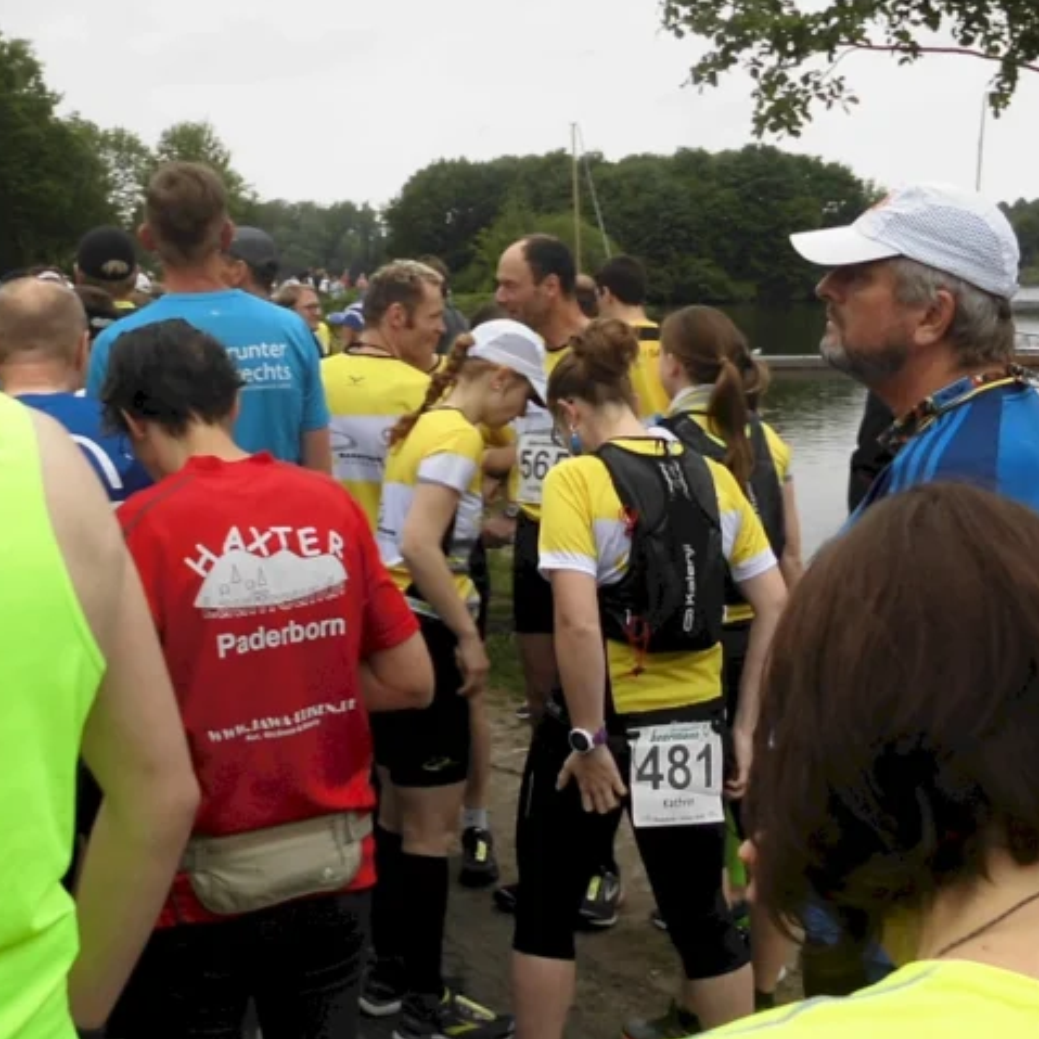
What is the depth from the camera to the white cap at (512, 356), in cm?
378.0
